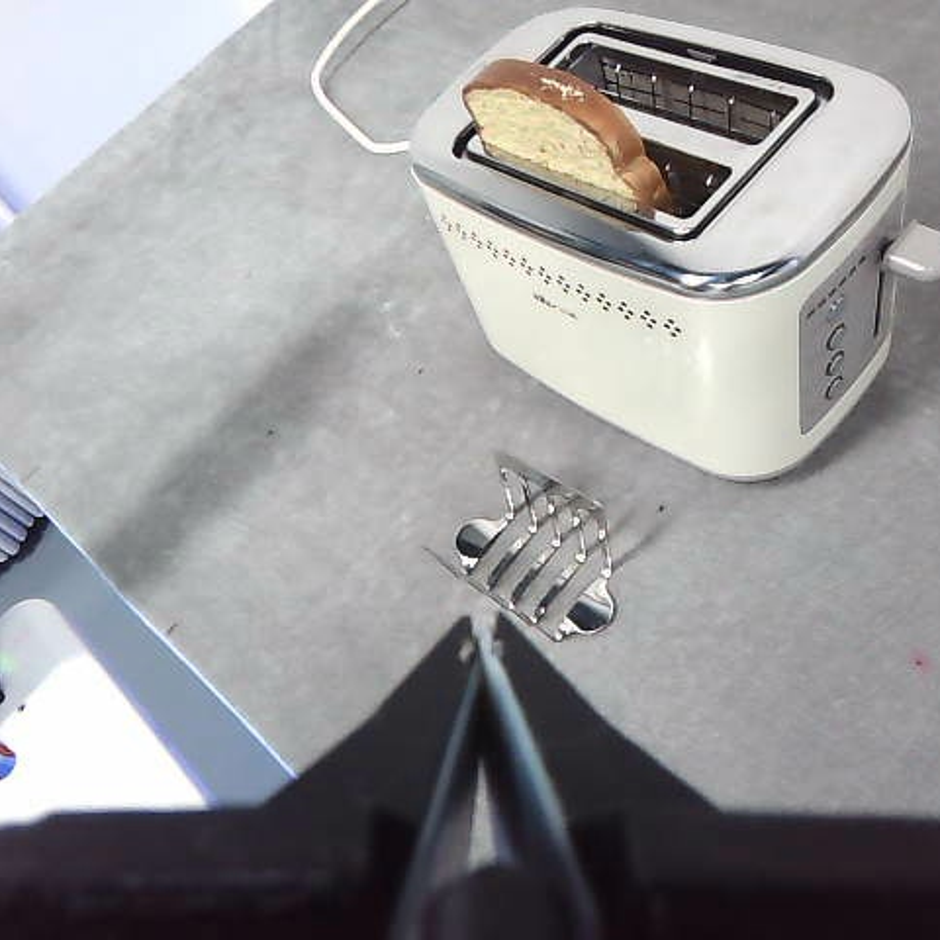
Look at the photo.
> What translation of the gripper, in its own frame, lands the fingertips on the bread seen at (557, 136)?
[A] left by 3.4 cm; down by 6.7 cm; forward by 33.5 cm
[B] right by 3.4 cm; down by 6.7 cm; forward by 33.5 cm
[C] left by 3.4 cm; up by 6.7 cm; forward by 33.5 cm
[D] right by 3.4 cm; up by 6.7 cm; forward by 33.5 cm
D
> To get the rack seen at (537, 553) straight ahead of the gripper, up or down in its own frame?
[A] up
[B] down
B
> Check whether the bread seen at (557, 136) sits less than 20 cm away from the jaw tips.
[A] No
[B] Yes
A
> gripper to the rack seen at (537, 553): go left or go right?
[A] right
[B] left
A
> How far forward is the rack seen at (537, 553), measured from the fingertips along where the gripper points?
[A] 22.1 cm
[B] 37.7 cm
B
